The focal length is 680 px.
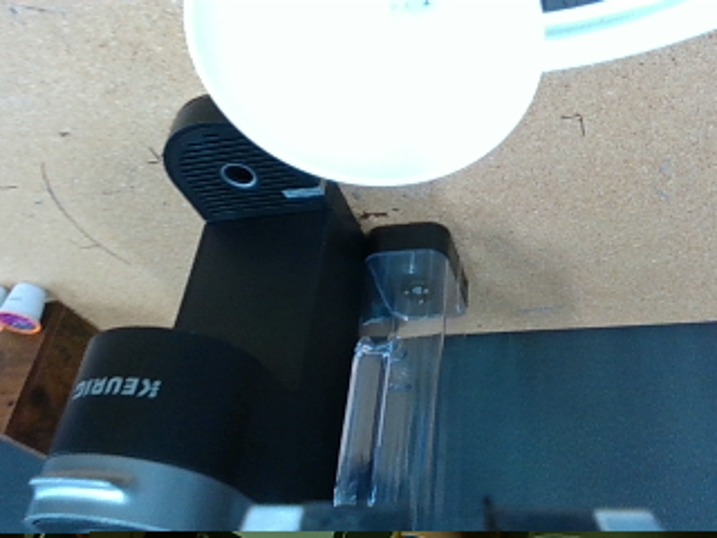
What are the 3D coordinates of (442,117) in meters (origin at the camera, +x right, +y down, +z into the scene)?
(0.018, -0.037, 0.167)

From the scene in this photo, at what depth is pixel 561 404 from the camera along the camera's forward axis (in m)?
0.70

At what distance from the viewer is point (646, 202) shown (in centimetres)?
55.1

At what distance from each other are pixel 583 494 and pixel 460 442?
130 millimetres

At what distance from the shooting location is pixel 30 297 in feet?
2.59

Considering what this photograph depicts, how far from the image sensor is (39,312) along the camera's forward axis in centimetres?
79.4

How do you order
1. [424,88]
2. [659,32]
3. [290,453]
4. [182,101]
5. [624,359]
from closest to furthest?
[424,88] < [659,32] < [290,453] < [182,101] < [624,359]

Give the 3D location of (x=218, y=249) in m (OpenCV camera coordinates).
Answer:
(-0.126, -0.015, 0.570)

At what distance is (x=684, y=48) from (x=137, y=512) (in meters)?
0.41

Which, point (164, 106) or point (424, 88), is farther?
point (164, 106)

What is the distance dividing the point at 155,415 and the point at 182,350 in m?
0.04

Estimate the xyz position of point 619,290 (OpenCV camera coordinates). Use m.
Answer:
(0.240, 0.022, 0.662)

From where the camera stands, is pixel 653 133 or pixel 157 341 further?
pixel 653 133

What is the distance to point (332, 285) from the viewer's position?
548mm

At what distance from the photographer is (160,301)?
2.618ft

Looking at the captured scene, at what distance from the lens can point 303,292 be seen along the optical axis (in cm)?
51.8

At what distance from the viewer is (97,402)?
381 mm

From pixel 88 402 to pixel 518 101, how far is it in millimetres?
322

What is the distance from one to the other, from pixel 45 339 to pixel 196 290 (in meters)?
0.35

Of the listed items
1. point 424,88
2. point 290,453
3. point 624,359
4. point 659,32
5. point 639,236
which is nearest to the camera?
point 424,88

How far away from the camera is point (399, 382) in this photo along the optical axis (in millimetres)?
525

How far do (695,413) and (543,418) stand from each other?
5.54 inches

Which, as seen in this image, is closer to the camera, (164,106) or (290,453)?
(290,453)
